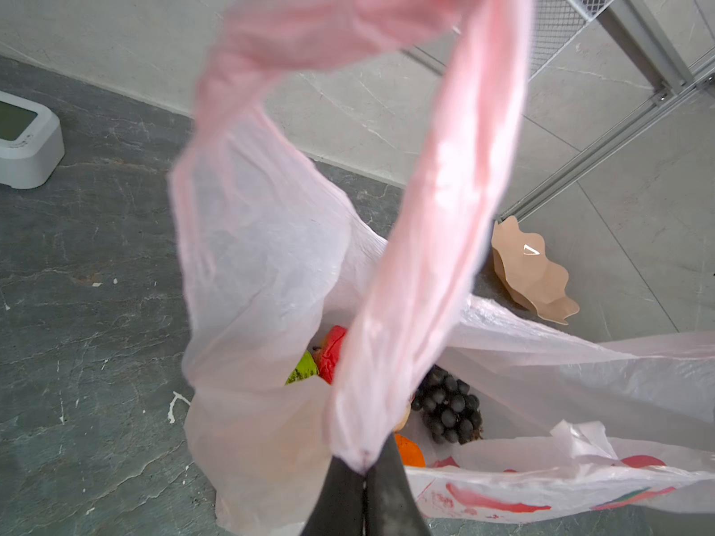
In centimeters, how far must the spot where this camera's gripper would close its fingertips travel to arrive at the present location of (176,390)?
27.3

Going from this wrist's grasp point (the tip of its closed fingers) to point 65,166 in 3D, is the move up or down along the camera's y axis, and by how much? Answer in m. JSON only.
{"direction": "up", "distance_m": 0.153}

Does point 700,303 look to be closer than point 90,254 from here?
No

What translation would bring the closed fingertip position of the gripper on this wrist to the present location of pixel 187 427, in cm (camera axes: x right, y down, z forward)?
(-15.7, 8.9, 18.8)

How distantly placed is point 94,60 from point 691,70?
1.014 m

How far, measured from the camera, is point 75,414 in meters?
0.257

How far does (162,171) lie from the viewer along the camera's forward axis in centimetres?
39.3

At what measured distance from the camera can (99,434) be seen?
25.9cm

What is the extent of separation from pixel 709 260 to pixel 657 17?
414 mm

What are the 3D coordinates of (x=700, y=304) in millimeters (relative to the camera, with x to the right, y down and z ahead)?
(645, 65, 544)

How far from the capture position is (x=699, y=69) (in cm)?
54.3

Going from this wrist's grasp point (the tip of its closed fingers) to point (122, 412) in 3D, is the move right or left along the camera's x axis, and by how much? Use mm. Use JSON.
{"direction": "left", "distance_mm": 206}

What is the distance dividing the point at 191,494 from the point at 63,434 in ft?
0.359

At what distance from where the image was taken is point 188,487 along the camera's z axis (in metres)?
0.269

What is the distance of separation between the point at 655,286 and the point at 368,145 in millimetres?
649

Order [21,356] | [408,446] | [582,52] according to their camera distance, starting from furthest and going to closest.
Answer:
[582,52] → [408,446] → [21,356]

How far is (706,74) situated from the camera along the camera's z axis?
539 mm

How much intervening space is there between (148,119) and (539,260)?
819 millimetres

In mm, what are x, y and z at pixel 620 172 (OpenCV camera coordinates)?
(604, -205, 658)

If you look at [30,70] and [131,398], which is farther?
[30,70]

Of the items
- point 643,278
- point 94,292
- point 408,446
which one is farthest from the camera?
point 643,278

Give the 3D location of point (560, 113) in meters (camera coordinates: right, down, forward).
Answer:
(0.422, -0.299, 0.596)

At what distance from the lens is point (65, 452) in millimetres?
246

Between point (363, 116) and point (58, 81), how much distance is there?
0.417 meters

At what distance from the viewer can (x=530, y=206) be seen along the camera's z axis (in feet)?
2.670

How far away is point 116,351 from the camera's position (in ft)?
0.946

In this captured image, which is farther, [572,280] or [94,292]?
[572,280]
